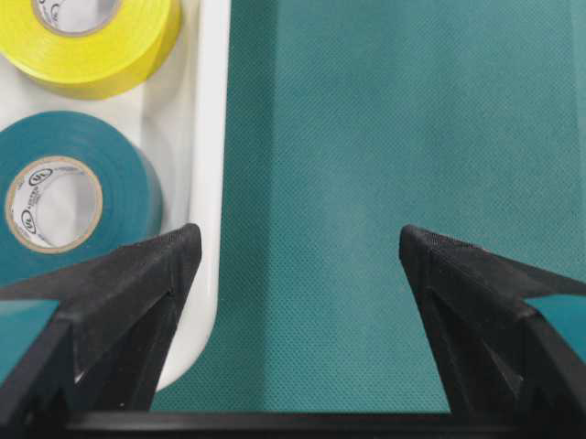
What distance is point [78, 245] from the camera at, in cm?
It's 21.4 centimeters away.
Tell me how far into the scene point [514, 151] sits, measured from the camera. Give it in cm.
It's roughly 23.2 centimeters from the lens.
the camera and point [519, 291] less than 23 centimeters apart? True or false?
true
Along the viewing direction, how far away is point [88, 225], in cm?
I'd estimate 21.5 centimeters.
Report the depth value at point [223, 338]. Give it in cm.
Its depth is about 22.6 centimeters.
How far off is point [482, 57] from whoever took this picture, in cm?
23.9 centimeters from the camera.
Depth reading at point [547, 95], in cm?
It's about 23.5 centimeters away.
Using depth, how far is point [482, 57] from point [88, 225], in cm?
17.0 centimeters
